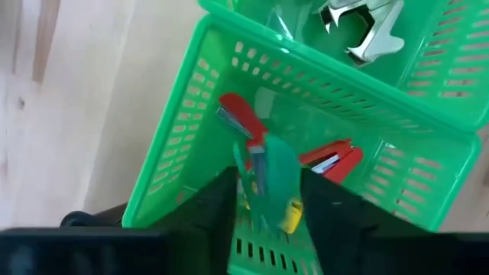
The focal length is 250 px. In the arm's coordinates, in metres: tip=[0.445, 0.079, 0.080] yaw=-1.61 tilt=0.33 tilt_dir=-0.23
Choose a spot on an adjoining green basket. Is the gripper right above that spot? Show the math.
Adjoining green basket: at (318, 107)
Where the gripper would land: (258, 169)
Gap right in the picture ~ 0.042 m
Gap up in the picture ~ 0.040 m
Picture right, in the arm's axes = (cos(yaw), sin(yaw)) = (cos(-1.61), sin(-1.61)) = (-0.039, -0.999)
Picture up, in the arm's axes = (-sin(yaw), cos(yaw)) = (0.999, -0.039)
Move = gap right * picture right + gap up * picture up = 0.042 * (-0.039, -0.999) + 0.040 * (0.999, -0.039) = (0.038, -0.044) m
New position = tip + move = (0.445, 0.079) + (0.038, -0.044) = (0.483, 0.035) m
Length of the move = sqrt(0.038**2 + (-0.044)**2) = 0.058 m
Lined up (within 0.02 m)? 0.058 >= 0.02, so no
